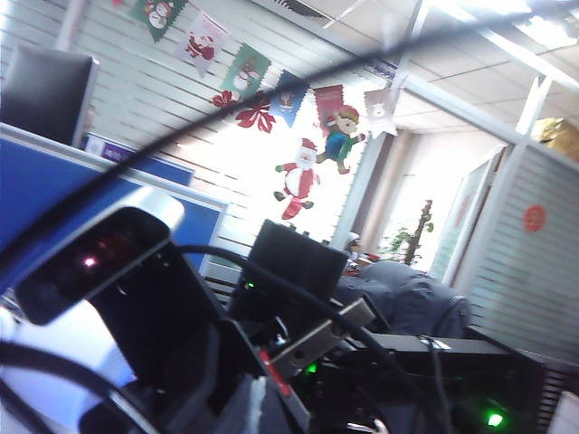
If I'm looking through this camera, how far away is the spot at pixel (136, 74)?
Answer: 163.6 centimetres.
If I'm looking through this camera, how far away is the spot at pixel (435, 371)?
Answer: 31.5 centimetres.
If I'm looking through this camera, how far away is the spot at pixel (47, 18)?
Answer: 149.8 centimetres.
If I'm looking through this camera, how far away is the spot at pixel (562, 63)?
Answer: 245.6 centimetres.
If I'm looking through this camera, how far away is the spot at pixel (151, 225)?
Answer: 16.5 centimetres.
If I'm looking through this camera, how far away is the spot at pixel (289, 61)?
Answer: 177.7 centimetres.
